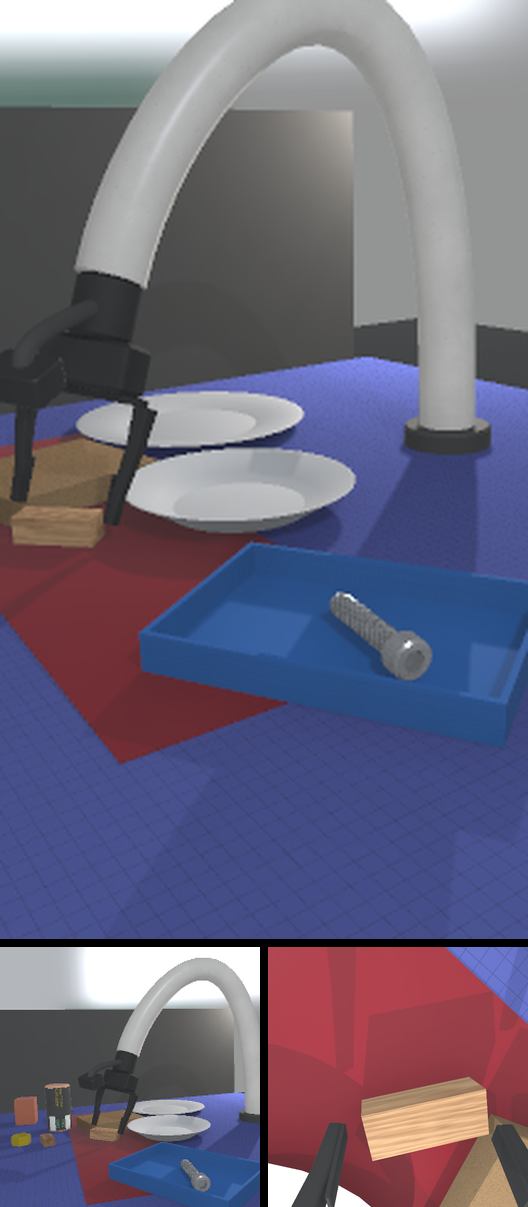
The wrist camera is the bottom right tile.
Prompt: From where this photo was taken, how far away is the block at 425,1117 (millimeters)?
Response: 125 mm.

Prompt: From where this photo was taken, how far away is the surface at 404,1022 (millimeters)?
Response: 130 mm.

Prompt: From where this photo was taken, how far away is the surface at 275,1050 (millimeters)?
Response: 126 mm.

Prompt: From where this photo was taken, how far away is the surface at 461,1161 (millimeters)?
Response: 163 mm.

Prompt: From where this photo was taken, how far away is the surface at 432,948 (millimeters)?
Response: 121 mm.

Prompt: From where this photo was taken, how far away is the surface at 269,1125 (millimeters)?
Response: 138 mm.

